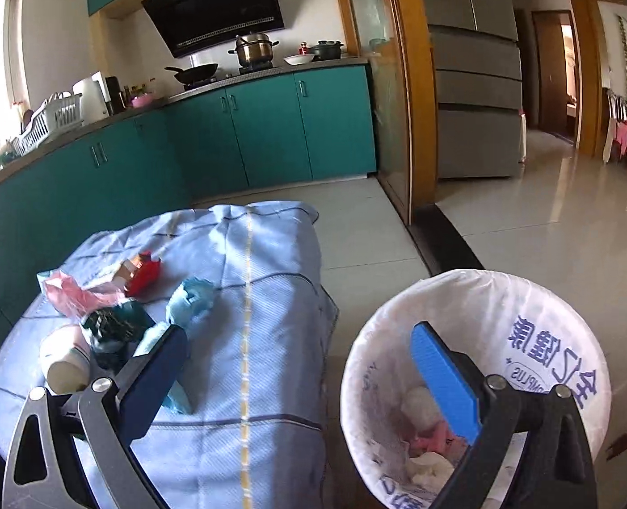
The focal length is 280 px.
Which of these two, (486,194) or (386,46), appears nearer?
(386,46)

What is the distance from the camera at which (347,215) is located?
1421mm

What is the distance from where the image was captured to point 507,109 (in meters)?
1.271

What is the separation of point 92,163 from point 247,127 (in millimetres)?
967

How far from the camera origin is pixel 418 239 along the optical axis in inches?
45.84

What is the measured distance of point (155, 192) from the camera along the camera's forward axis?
1331mm

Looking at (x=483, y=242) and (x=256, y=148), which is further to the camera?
(x=256, y=148)

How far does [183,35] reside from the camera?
4.579ft

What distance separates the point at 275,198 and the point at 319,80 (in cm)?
79.2

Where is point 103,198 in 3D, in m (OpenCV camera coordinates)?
(-0.901, -0.237, 0.910)

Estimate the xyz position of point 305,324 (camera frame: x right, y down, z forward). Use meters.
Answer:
(-0.008, 0.070, 0.267)

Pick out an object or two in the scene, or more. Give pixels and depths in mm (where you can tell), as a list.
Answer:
- cup [66,363]
- blue wrapper [191,301]: 259 mm
- pink bag [68,296]: 220 mm
- red packet [142,274]: 311 mm
- dark green wrapper [113,325]: 213 mm
- white bag [475,298]: 292 mm

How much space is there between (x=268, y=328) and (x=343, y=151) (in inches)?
62.60

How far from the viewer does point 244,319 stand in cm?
26.9

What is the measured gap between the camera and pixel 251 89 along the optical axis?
1.397 meters

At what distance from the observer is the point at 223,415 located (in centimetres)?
18.5

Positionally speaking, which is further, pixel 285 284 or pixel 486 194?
pixel 486 194

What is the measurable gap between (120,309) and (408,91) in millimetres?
1112
